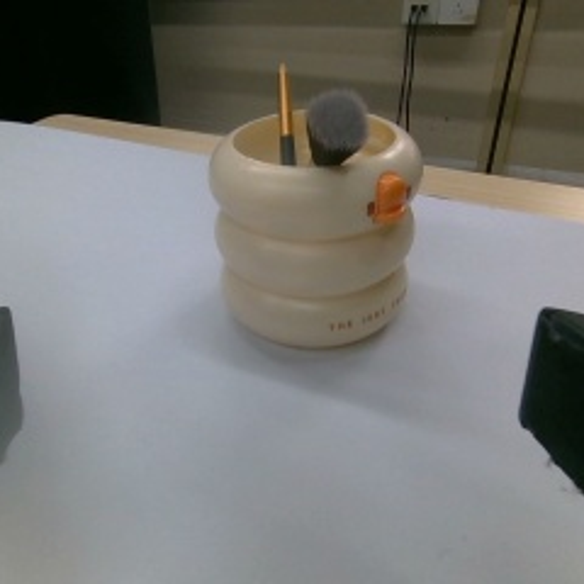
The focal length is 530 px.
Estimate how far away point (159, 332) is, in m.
0.301
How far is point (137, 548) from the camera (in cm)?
19.8
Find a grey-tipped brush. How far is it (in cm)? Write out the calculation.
Position in the image: (337, 125)
Opposite edges: (307, 128), (368, 128)
Size in the image = 368 − 307 = 61 px
Physical size ≈ 2.3 cm
Depth = focal length × physical size / size in the image = 530 × 2.3 / 61 = 20.0 cm
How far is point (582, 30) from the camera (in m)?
1.177
